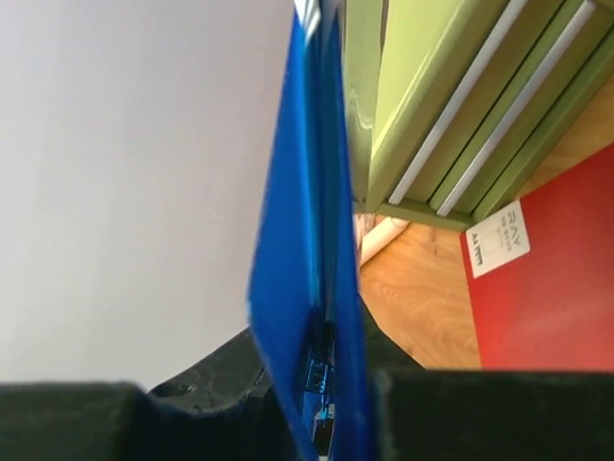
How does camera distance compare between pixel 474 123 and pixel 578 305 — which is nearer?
pixel 578 305

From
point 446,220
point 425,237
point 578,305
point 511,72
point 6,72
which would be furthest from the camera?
point 6,72

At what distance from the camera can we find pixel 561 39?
0.407 meters

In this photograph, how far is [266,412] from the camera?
78 millimetres

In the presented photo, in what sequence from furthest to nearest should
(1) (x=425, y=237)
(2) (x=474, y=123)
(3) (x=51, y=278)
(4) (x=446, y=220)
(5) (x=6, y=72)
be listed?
(3) (x=51, y=278) → (5) (x=6, y=72) → (1) (x=425, y=237) → (4) (x=446, y=220) → (2) (x=474, y=123)

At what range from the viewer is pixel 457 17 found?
381mm

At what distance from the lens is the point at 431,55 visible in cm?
40.3

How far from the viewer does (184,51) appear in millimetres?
853

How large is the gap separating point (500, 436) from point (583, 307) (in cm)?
42.9

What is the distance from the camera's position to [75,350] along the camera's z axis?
36.30 inches

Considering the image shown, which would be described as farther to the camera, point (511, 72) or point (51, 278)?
point (51, 278)

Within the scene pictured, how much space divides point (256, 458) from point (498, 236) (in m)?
0.476

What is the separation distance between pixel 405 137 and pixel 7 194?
694 mm

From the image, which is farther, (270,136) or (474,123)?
(270,136)

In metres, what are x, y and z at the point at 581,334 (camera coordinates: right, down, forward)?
(0.231, 0.087, 0.391)

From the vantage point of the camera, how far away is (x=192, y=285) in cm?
95.6

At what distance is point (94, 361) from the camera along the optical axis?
36.88 inches

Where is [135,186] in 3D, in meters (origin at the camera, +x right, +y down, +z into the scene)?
(-0.300, -0.078, 0.884)

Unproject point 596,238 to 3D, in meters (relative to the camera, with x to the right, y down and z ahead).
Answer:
(0.245, 0.007, 0.394)

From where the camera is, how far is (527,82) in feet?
1.425

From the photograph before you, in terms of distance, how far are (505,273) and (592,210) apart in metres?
0.110

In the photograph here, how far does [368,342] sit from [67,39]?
86.8 cm

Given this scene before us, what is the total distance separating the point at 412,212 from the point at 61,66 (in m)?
0.628
